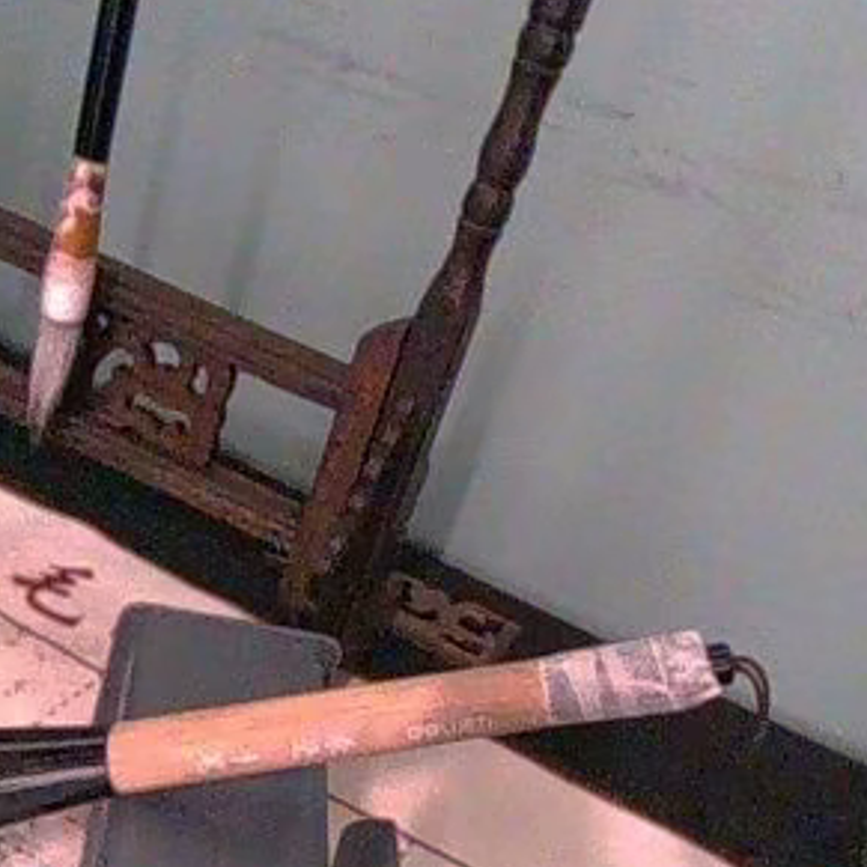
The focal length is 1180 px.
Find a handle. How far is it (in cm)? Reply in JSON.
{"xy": [656, 674], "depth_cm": 21.8}
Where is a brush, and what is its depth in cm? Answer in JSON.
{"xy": [67, 290], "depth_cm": 31.1}
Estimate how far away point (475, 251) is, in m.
0.294
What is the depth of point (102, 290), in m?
0.319
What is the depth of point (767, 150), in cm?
38.0
